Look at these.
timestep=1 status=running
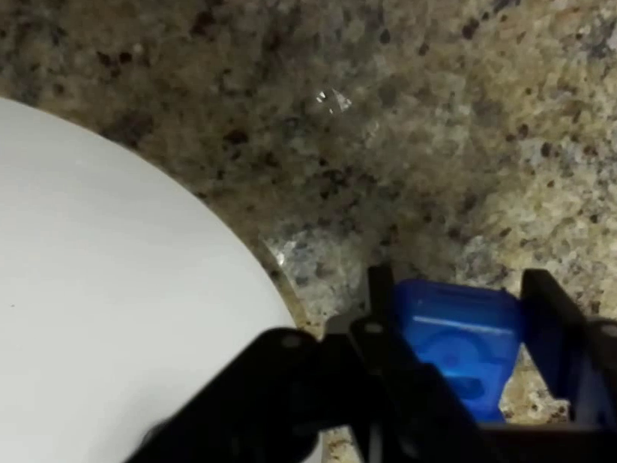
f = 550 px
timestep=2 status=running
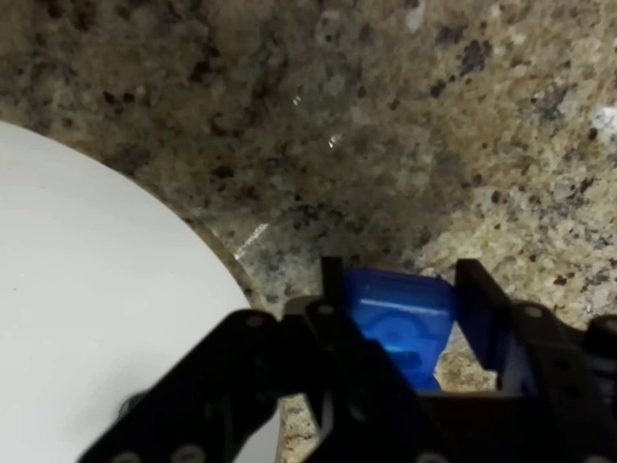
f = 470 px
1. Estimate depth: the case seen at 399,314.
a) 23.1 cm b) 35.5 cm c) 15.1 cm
c
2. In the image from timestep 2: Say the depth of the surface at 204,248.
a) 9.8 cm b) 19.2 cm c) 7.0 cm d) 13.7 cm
b
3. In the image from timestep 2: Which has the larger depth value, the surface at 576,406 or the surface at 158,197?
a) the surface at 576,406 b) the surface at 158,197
b
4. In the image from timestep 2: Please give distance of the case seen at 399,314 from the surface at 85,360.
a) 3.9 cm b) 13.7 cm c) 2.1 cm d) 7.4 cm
b
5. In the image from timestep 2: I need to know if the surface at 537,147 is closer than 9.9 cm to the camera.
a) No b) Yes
a
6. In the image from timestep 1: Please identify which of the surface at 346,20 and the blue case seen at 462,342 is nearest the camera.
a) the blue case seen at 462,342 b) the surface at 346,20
a
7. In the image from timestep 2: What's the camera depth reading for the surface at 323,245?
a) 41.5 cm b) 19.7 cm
b
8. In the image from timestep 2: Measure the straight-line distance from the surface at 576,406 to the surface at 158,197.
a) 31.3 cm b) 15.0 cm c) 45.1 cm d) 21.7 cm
b
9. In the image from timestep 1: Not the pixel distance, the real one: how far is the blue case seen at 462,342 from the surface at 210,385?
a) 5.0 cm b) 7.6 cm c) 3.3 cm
b
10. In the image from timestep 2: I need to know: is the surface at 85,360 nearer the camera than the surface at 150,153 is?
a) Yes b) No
b
